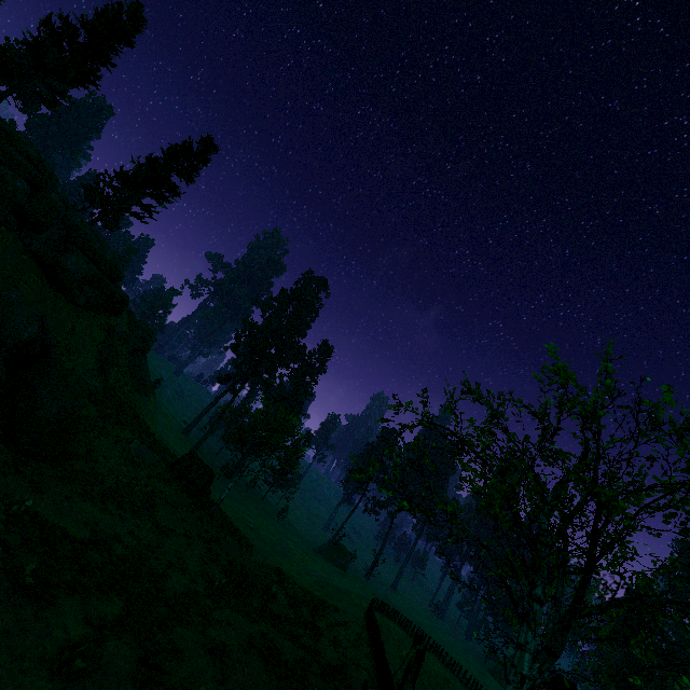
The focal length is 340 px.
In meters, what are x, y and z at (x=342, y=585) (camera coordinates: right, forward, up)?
(-0.32, 41.06, -28.68)

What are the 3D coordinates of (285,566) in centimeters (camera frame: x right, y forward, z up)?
(-630, 3631, -2332)

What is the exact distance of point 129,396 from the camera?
1259 inches

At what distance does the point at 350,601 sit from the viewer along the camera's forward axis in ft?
119

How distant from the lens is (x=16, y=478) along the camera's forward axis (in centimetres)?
1383

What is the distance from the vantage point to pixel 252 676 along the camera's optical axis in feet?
42.9

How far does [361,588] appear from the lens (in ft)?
188

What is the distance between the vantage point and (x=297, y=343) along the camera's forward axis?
208 ft

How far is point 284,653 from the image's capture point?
1644cm

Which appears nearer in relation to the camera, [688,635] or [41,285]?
[41,285]

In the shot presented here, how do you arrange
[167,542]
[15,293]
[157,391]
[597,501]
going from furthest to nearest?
[157,391]
[167,542]
[15,293]
[597,501]

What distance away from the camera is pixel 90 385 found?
2395cm

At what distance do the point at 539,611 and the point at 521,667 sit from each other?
1661 mm

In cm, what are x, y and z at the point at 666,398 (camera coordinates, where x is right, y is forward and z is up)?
(930, 997, -154)

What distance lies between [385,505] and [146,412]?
55088mm

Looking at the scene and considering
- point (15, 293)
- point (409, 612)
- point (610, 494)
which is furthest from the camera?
point (409, 612)

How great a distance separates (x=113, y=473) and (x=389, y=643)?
30742mm

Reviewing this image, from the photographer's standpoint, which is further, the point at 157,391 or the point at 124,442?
the point at 157,391

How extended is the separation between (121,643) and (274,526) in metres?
48.2

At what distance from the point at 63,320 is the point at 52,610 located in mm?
19978

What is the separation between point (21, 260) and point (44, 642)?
21663 millimetres

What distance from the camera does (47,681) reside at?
834 centimetres

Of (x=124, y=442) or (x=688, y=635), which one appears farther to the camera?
(x=688, y=635)
